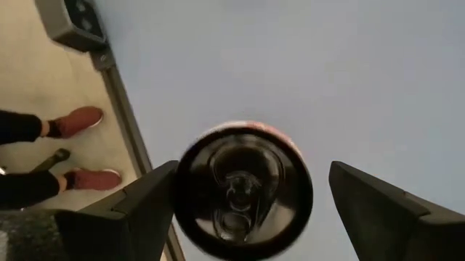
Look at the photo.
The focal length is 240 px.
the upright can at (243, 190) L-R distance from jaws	left by 0.7 cm
